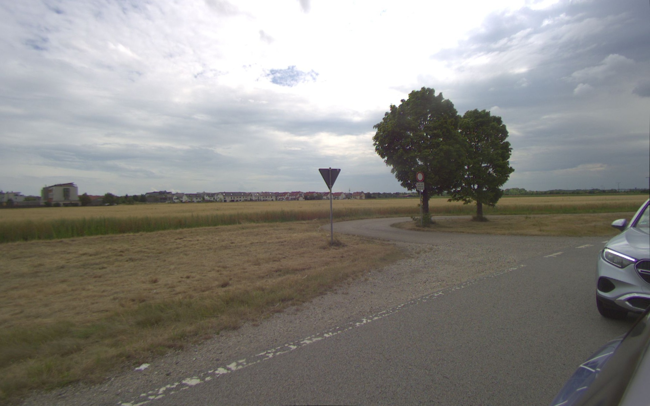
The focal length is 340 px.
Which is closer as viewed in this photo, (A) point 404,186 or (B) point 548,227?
(B) point 548,227

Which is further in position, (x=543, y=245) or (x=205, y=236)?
(x=205, y=236)

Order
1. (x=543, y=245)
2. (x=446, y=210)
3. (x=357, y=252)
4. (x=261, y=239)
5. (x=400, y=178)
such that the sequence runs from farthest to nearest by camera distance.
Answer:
(x=446, y=210) → (x=400, y=178) → (x=261, y=239) → (x=543, y=245) → (x=357, y=252)

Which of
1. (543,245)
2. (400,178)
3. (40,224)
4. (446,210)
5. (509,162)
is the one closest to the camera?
(543,245)

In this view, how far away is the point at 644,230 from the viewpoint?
4.24m

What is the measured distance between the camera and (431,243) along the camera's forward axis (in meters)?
12.5

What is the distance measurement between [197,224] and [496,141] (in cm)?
2137

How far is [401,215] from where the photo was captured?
32.2m

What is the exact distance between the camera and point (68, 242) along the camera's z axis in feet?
45.5

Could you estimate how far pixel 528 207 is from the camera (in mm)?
34082

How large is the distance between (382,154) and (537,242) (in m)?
12.1

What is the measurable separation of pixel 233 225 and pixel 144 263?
11.6 m

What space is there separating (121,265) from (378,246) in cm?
772

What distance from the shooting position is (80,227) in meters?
17.1

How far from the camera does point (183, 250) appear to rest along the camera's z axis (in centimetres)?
1111

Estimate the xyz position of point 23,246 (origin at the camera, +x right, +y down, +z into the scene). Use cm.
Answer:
(-1136, 175, 1287)

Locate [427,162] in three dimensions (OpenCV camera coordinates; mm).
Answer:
(6495, -2157, 20358)

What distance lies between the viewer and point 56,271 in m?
8.11

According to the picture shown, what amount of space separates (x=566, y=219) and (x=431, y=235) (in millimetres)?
14752

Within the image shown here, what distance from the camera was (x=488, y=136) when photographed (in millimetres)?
24792

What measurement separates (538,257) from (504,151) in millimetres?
17523

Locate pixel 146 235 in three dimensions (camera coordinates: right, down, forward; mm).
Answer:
(-8374, 1667, 16139)
